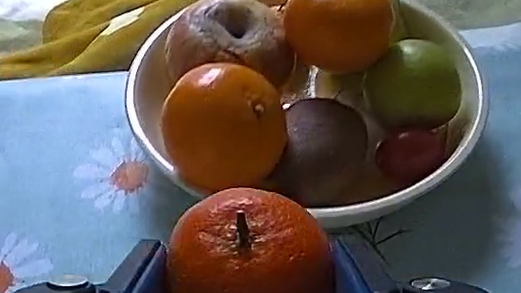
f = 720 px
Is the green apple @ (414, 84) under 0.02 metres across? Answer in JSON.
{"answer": false}
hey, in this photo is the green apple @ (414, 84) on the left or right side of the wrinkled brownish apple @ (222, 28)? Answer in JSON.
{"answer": "right"}
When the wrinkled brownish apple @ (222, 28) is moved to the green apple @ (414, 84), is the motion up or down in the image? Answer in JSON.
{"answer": "down"}
